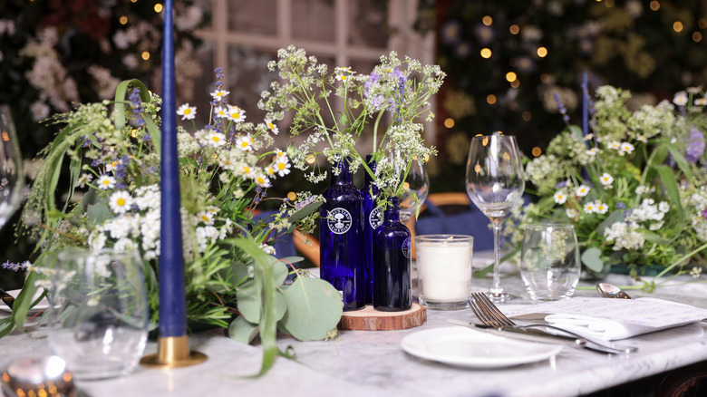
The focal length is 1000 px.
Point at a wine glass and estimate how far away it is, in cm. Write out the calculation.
Location: (494, 188)
Opposite edges: (494, 134), (498, 301)
Size in pixels = √((498 - 494)² + (301 - 134)²) = 167 px
Physical size ≈ 22.8 cm
Depth = focal length · physical size / size in pixels = 1000 · 22.8 / 167 = 136.5 cm
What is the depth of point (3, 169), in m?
1.082
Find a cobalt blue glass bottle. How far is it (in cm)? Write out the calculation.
Location: (343, 238)
Opposite edges: (339, 162), (348, 309)
Size in pixels = √((348 - 339)² + (309 - 162)²) = 147 px
Physical size ≈ 17.4 cm
Depth = focal length · physical size / size in pixels = 1000 · 17.4 / 147 = 118.4 cm
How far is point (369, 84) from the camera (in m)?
1.179
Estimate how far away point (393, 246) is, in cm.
116.6
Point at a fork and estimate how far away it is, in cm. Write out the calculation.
Location: (502, 322)
Opposite edges: (469, 304), (634, 351)
Size in pixels = √((634 - 469)² + (351 - 304)²) = 172 px
Physical size ≈ 20.1 cm
Depth = focal length · physical size / size in pixels = 1000 · 20.1 / 172 = 116.9 cm
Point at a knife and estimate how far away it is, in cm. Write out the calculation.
Location: (537, 336)
Opposite edges: (447, 320), (623, 351)
Size in pixels = √((623 - 447)² + (351 - 320)²) = 179 px
Physical size ≈ 18.9 cm
Depth = focal length · physical size / size in pixels = 1000 · 18.9 / 179 = 105.6 cm
